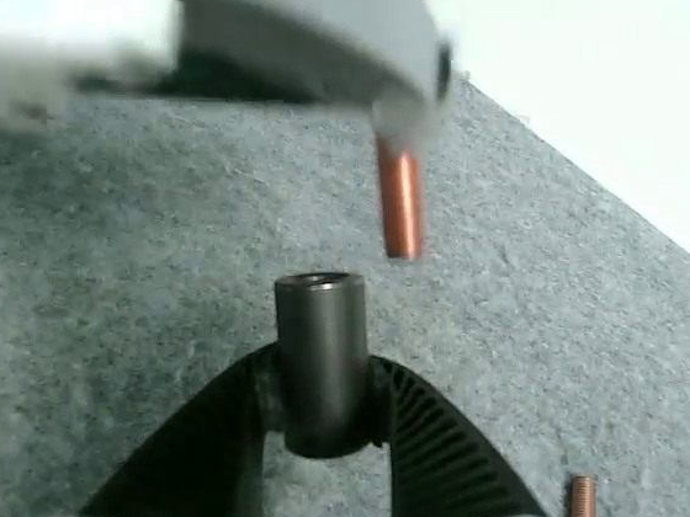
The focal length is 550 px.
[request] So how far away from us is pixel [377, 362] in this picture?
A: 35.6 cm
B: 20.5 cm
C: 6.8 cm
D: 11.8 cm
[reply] D
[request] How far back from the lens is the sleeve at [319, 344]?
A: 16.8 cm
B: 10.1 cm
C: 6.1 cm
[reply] B
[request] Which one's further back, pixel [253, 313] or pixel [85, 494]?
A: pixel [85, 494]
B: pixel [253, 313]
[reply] B
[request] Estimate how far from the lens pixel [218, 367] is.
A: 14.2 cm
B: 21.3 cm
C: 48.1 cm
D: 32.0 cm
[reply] B
